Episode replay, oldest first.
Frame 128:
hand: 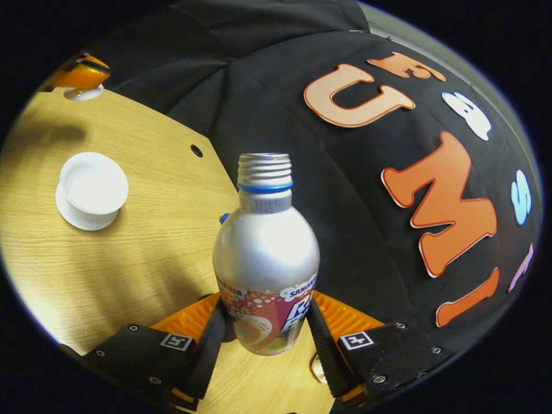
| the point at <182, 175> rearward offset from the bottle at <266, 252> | 30.7 centimetres |
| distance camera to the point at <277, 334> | 10.0 centimetres |
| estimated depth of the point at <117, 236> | 18.2 centimetres |
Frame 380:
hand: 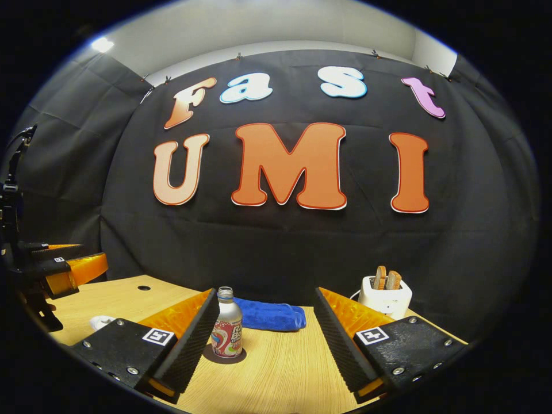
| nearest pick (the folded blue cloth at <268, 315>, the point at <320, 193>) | The folded blue cloth at <268, 315> |
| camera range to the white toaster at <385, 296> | 35.1 centimetres |
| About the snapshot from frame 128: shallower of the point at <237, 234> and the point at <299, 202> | The point at <237, 234> |
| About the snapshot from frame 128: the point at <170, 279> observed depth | 21.5 centimetres |
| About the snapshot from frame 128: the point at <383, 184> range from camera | 37.3 centimetres |
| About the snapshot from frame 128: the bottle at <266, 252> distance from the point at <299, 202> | 38.6 centimetres |
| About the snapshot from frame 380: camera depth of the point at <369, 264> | 51.1 centimetres |
